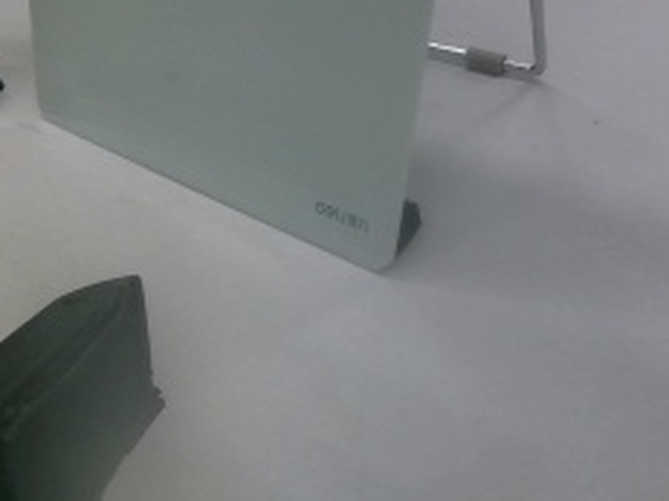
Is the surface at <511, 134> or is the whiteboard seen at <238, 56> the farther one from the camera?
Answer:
The surface at <511, 134>
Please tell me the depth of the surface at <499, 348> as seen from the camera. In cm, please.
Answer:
17.0 centimetres
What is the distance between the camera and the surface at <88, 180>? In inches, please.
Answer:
10.4 inches
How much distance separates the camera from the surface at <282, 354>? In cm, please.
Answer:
18.0 centimetres
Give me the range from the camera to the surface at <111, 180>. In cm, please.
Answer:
26.2 centimetres
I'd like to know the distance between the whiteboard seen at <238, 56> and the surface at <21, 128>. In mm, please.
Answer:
150 millimetres
